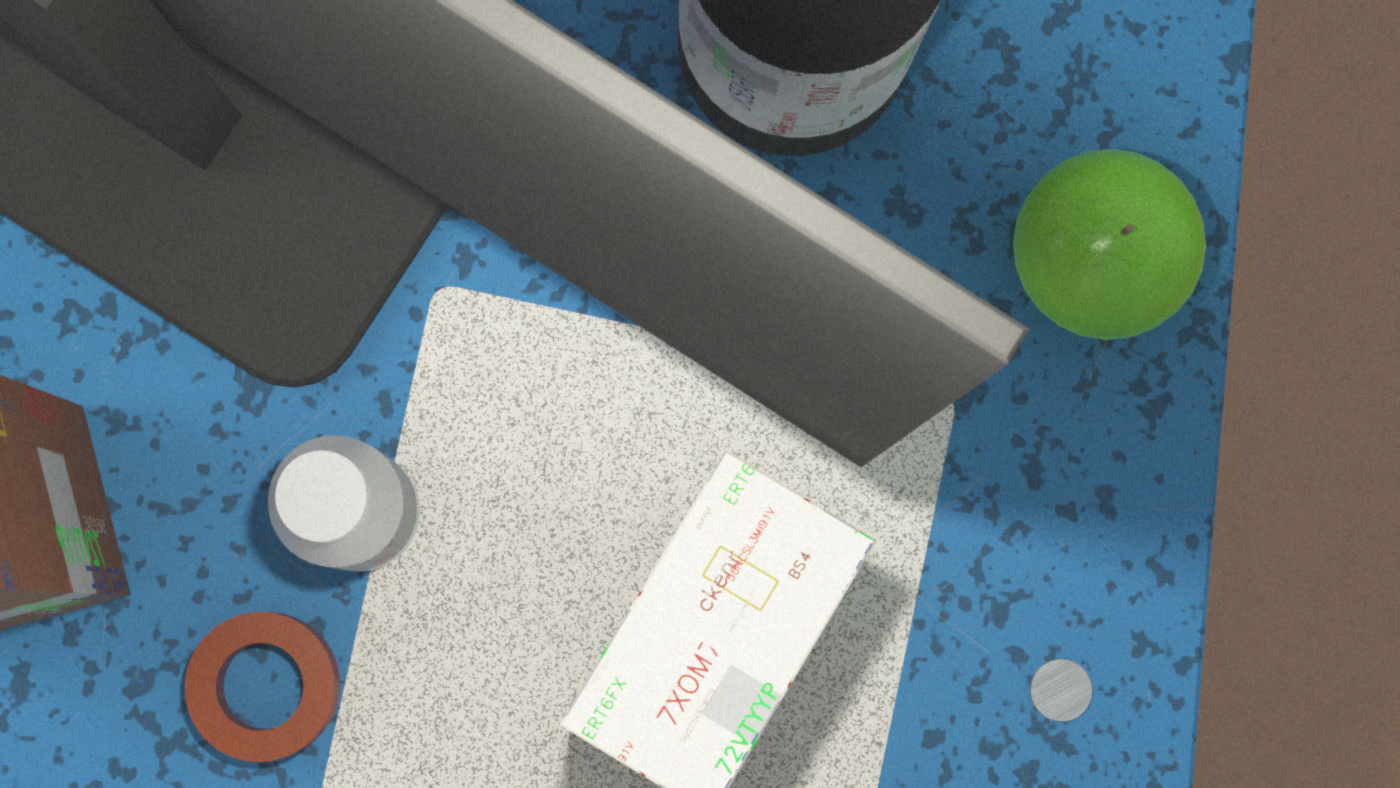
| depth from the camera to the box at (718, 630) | 854 mm |
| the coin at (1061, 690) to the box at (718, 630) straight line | 208 mm |
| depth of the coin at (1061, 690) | 1013 mm |
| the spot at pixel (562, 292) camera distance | 1024 mm |
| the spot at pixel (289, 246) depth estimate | 1013 mm |
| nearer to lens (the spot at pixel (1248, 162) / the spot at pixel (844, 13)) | The spot at pixel (844, 13) |
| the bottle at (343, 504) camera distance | 893 mm |
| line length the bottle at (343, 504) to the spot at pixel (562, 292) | 164 mm |
